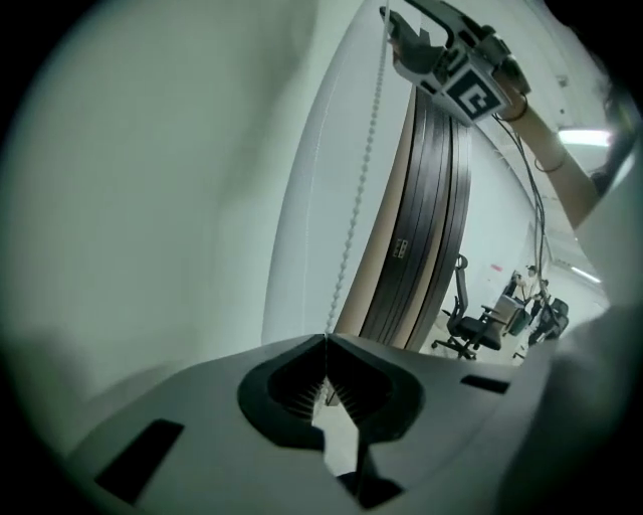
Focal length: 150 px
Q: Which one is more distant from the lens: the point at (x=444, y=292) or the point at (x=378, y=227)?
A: Measured from the camera, the farther of the point at (x=444, y=292) and the point at (x=378, y=227) is the point at (x=444, y=292).
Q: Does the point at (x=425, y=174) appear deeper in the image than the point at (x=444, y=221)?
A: No
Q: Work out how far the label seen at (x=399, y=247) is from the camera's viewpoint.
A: Along the camera's viewing axis, the label seen at (x=399, y=247) is 40.7 centimeters out.
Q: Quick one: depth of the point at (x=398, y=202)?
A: Seen from the camera, the point at (x=398, y=202) lies at a depth of 36.1 centimeters.
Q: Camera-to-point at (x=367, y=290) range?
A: In this image, the depth of the point at (x=367, y=290) is roughly 43.3 centimeters.
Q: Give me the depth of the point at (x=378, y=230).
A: The range from the camera to the point at (x=378, y=230) is 37.5 centimeters.
